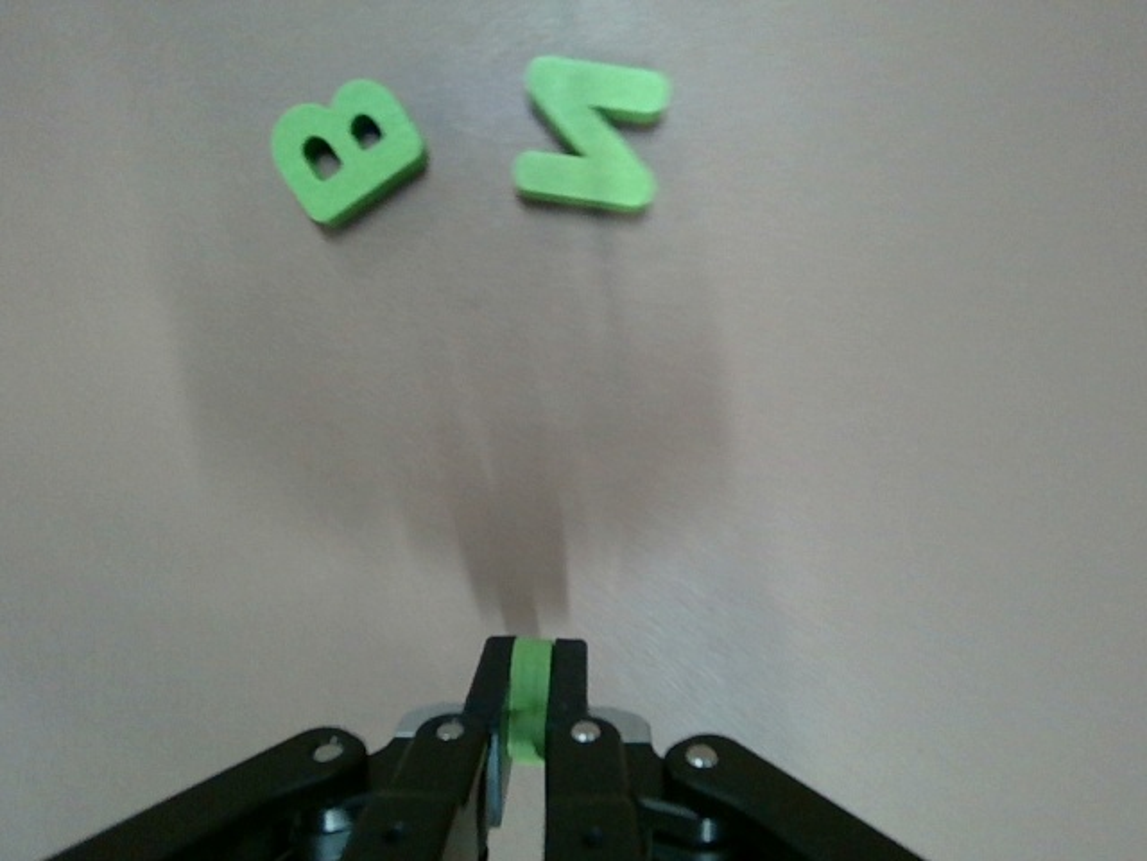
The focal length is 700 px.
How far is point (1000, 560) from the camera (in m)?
0.18
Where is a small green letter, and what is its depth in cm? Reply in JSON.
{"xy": [344, 153], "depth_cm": 15.6}
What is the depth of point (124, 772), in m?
0.19
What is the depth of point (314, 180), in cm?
15.7
